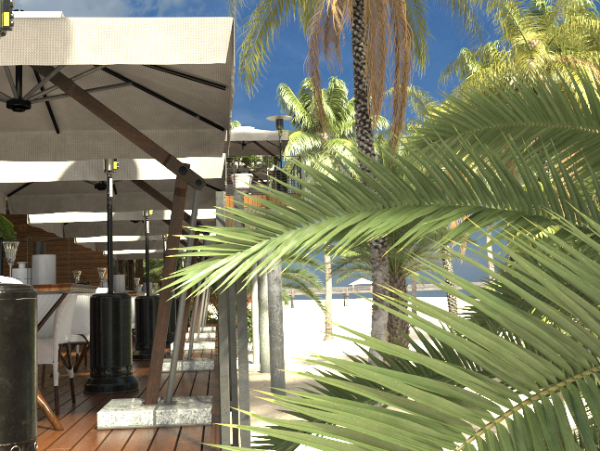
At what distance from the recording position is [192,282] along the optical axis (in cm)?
256

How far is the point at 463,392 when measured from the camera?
118 cm

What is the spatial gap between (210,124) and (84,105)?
51.3 inches

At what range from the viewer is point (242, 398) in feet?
8.61

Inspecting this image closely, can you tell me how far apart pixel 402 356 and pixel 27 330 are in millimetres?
2018

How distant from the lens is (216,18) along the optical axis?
11.7ft

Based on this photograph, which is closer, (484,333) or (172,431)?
(484,333)

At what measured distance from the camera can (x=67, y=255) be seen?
20179 millimetres

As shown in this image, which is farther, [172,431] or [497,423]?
[172,431]

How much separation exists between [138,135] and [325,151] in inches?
1784

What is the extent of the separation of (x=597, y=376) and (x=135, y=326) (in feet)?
28.2

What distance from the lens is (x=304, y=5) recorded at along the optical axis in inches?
787

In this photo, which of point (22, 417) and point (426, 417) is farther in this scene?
point (22, 417)

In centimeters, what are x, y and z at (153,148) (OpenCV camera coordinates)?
(-84, -44, 468)

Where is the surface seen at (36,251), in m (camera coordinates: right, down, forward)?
(-1.46, 0.15, 4.55)

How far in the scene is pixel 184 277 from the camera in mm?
2564

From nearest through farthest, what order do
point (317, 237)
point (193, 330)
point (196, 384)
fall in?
point (317, 237) < point (196, 384) < point (193, 330)

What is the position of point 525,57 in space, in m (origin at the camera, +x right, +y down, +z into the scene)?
(5.04, -3.77, 18.32)

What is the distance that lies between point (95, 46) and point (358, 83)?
49.1 feet

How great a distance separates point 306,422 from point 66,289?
3.22 metres

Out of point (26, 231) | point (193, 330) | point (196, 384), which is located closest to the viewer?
point (196, 384)

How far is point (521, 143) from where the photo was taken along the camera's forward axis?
3.52 metres

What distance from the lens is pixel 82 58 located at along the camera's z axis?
350 cm
